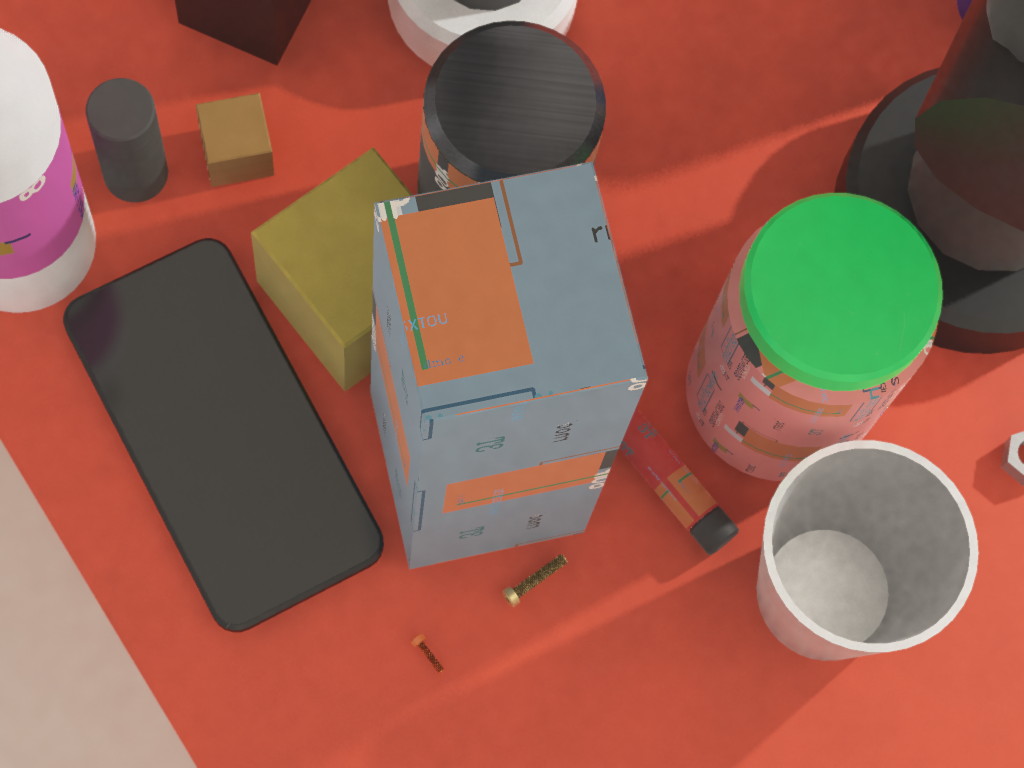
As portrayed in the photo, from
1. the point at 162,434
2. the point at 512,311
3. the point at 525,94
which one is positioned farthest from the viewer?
the point at 162,434

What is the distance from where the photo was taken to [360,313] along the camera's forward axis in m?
0.86

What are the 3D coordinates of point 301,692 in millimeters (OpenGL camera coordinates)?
(-81, -118, -872)

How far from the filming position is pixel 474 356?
696mm

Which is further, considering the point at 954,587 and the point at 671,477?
the point at 671,477

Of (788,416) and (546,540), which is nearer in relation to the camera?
(788,416)

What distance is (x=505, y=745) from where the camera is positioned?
87.1 centimetres

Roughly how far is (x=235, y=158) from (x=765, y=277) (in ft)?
0.77

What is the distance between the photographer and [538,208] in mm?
711

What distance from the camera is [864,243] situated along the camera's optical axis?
0.80m

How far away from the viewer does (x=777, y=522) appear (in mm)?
844

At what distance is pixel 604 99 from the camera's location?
32.37 inches

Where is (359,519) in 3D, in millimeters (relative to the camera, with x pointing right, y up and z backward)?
(-59, -53, -884)

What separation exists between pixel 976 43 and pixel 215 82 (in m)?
0.33

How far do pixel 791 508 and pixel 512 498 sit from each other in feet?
0.37

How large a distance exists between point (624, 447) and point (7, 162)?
26.7 cm

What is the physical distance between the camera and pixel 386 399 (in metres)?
0.83
